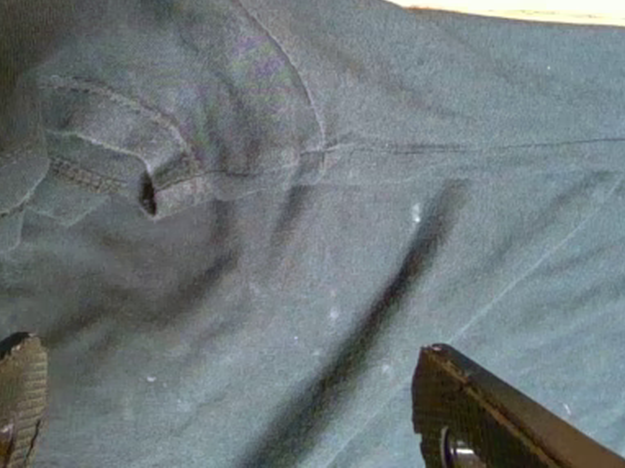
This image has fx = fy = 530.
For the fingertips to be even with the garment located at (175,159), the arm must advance 0.08m.
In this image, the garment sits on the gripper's left.
